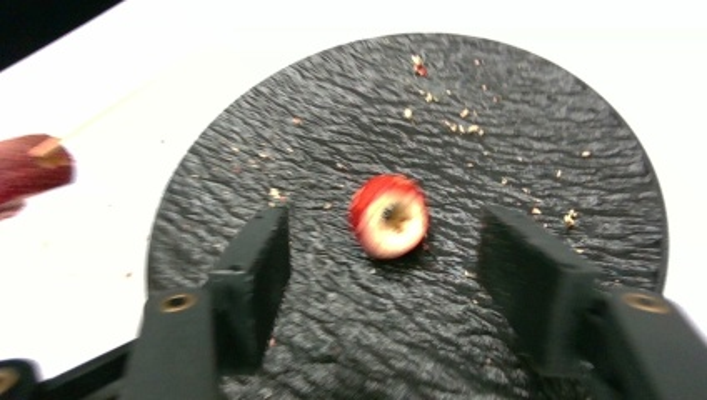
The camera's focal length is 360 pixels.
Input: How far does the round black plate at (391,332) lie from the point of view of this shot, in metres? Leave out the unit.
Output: 0.129
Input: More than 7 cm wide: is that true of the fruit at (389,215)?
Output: No.
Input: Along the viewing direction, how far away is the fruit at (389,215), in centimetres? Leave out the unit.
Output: 14.1
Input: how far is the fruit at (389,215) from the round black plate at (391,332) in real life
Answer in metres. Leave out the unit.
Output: 0.043
